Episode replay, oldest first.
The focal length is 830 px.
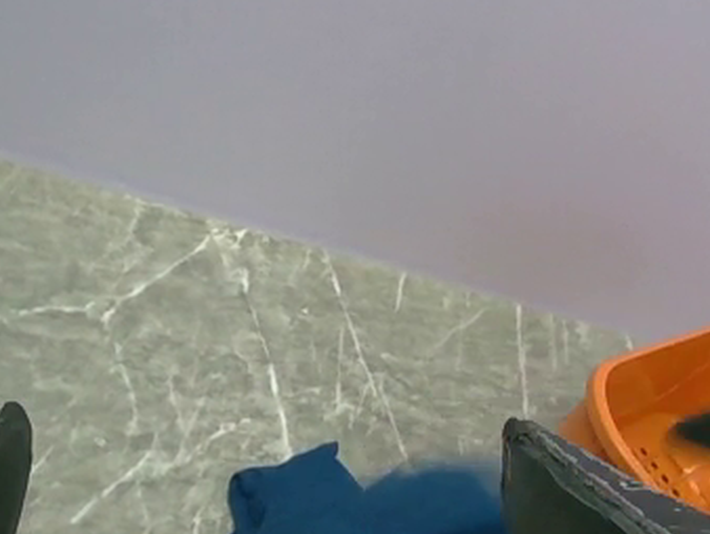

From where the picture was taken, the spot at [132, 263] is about 69 centimeters away.
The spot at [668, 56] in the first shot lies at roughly 74 centimeters from the camera.
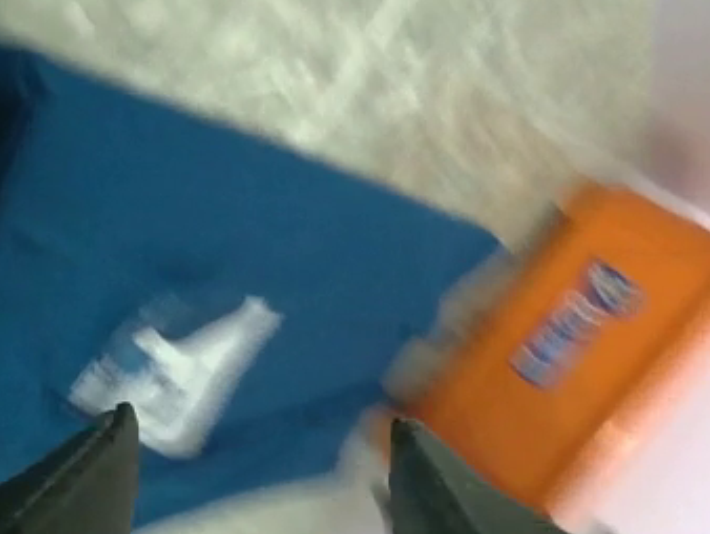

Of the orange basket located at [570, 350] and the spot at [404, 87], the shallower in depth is the spot at [404, 87].
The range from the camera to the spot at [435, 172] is 51 centimeters.
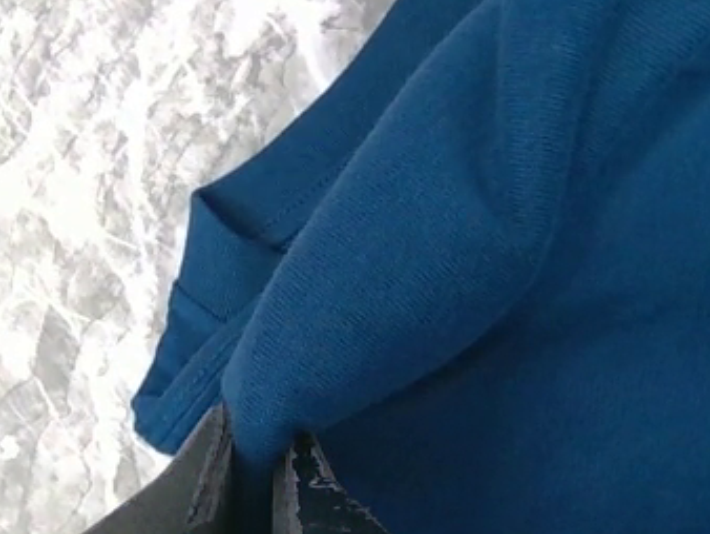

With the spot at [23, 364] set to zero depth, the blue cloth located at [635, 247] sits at -5 centimeters.
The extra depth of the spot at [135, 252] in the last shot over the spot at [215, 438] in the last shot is 10 centimeters.
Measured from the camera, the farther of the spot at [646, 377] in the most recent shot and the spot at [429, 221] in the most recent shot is the spot at [646, 377] in the most recent shot.
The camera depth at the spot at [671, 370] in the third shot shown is 17 centimeters.
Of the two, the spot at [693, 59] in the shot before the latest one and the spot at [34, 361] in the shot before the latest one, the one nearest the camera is the spot at [34, 361] in the shot before the latest one.
